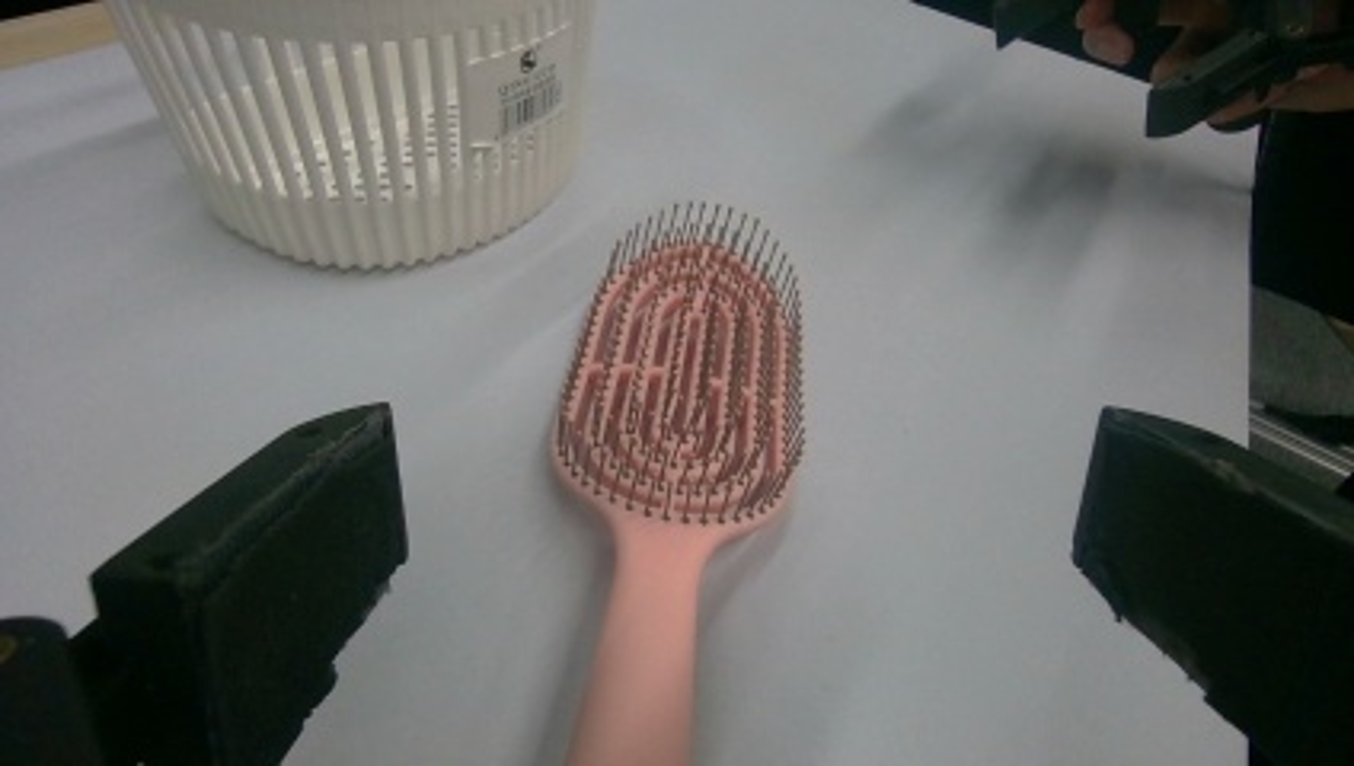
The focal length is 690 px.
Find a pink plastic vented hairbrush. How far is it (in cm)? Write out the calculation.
Location: (678, 426)
Edge pixels: (570, 485), (790, 485)
Apparent size = 790 - 570 = 220 px
True size: about 6.3 cm
Distance from the camera = focal length * true size / apparent size = 690 * 6.3 / 220 = 19.8 cm
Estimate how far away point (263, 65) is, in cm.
18.5
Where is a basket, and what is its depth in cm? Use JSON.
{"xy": [375, 119], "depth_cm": 20.6}
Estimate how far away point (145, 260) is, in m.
0.237
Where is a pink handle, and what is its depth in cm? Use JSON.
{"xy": [633, 729], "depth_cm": 13.3}
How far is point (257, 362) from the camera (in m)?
0.215
